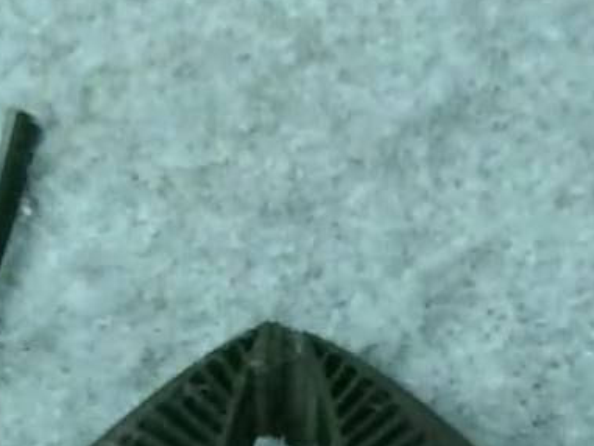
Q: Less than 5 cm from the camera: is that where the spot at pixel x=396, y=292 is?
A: no
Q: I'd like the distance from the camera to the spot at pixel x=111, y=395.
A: about 12.5 cm
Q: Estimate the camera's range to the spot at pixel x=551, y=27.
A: about 10.5 cm
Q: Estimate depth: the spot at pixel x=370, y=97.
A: about 11.1 cm
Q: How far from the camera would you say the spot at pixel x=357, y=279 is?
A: about 11.5 cm
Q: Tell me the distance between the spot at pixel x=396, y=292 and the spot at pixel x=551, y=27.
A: about 4.8 cm
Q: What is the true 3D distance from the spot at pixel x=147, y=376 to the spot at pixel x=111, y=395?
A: about 0.7 cm
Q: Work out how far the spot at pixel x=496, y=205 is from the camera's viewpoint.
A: about 11.0 cm
